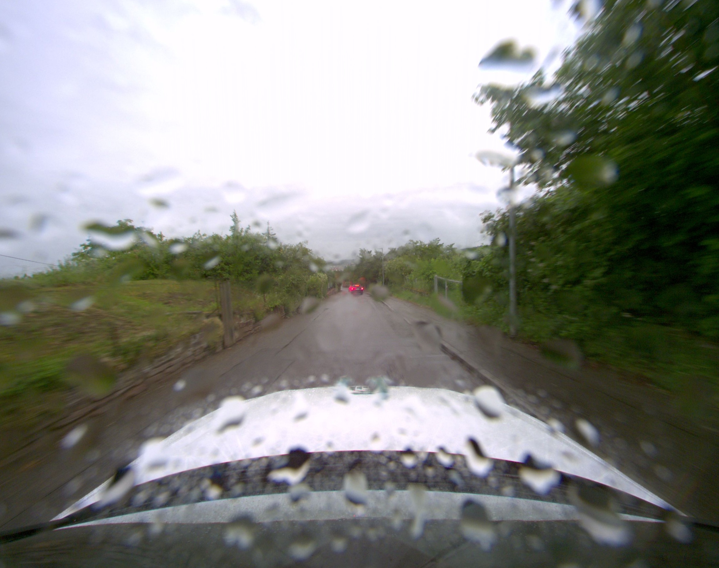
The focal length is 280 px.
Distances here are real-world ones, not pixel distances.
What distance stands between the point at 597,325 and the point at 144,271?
754 inches

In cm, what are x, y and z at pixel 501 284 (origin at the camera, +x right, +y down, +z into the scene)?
(395, 0, 789)

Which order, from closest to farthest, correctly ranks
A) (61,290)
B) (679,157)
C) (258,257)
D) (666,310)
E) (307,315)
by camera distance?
(679,157) < (666,310) < (61,290) < (307,315) < (258,257)

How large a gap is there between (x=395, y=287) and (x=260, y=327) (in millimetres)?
21740

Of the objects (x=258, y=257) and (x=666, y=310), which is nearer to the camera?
(x=666, y=310)

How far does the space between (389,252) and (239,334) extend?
3130 cm

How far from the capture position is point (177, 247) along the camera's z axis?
49.2 ft

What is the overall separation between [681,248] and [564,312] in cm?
198

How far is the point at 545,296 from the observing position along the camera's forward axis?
6.25m

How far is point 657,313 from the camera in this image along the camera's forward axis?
4360 millimetres

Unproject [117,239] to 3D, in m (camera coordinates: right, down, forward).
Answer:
(-23.09, -4.19, 26.65)

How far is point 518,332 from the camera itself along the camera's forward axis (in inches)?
260

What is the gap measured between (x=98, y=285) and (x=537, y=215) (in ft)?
44.3

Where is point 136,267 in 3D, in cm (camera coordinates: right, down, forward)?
(-1220, -89, 1533)

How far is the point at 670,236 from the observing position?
141 inches

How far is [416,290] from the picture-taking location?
72.0 ft

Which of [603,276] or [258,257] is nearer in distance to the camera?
[603,276]

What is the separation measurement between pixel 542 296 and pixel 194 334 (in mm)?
7201

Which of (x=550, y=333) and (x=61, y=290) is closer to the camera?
(x=550, y=333)

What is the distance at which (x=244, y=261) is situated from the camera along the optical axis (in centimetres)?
1363

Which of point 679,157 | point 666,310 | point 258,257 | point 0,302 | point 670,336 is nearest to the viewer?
point 679,157

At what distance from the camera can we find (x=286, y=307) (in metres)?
12.6

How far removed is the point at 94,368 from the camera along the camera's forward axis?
3372 mm
